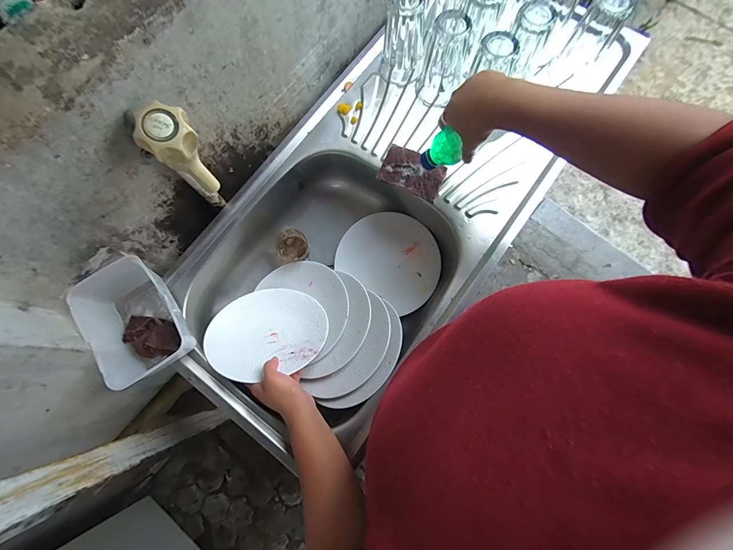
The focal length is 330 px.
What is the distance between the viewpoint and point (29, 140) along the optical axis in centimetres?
33.4

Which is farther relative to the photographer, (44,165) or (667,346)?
(44,165)

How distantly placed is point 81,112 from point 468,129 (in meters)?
0.444

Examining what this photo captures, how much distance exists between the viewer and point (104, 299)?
0.517 metres

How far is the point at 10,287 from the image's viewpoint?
410 millimetres

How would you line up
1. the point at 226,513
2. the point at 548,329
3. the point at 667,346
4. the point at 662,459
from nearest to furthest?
the point at 662,459 < the point at 667,346 < the point at 548,329 < the point at 226,513

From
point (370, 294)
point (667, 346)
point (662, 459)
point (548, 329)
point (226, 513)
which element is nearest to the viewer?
point (662, 459)

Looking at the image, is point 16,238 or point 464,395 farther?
point 16,238

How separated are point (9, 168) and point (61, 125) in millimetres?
65

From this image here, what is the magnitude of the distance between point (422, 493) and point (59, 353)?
17.91 inches

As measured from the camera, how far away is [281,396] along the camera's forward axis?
472 millimetres

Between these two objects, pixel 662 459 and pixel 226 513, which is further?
pixel 226 513

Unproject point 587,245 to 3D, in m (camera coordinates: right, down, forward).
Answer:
(1.046, -0.142, 1.582)

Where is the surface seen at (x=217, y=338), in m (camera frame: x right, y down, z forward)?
(-0.250, 0.106, 0.562)

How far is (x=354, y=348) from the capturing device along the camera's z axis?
56.5 centimetres

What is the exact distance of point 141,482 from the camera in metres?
1.162

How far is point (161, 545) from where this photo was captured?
1140 mm

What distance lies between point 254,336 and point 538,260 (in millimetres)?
1278

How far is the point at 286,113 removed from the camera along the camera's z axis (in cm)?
60.6

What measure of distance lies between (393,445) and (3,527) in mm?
473

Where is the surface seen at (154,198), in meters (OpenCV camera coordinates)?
(-0.313, -0.114, 0.494)

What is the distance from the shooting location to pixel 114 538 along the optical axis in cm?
104.1

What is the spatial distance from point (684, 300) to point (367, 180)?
51.6 cm
